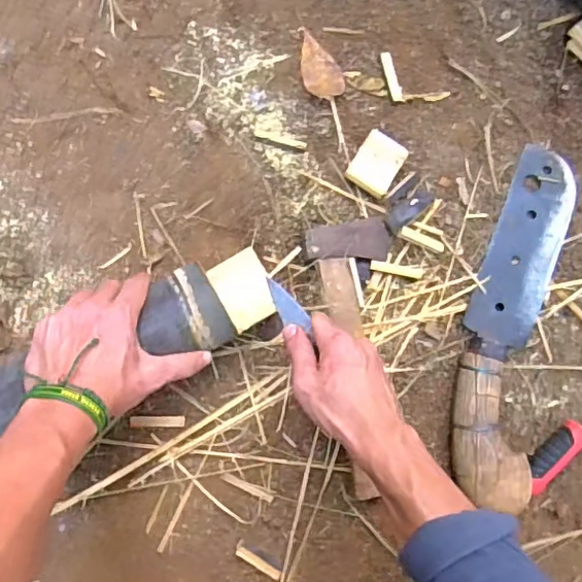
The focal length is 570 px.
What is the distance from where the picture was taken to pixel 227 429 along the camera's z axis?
0.564 metres

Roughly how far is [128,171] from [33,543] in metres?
0.359

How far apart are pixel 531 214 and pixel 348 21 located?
0.283 meters

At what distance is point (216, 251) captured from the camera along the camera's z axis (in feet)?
1.898

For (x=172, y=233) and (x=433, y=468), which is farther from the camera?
(x=172, y=233)

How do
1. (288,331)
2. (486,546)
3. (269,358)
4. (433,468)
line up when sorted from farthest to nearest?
(269,358) > (288,331) > (433,468) > (486,546)

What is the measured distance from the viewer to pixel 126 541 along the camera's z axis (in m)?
0.554

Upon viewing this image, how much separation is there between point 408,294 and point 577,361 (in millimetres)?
191

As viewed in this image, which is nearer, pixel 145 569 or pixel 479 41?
pixel 145 569

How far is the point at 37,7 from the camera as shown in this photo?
1.847 feet

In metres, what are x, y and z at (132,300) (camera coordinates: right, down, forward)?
(-0.134, 0.008, 0.487)

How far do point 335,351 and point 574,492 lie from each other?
319 mm

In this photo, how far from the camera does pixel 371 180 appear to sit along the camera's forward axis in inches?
23.22

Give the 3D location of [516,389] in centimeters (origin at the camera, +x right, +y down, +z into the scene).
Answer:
(23.5, 10.3, 59.8)

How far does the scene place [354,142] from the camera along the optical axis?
60.3cm

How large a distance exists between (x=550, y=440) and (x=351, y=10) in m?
0.496

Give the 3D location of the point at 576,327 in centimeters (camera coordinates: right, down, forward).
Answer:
(30.2, 3.8, 60.7)

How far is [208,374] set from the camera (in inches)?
22.37

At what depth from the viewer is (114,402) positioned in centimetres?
45.1

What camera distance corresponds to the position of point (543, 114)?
63.0 cm

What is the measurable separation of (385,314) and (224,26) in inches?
13.38

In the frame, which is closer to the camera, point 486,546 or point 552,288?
point 486,546

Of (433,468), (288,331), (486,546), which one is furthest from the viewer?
(288,331)
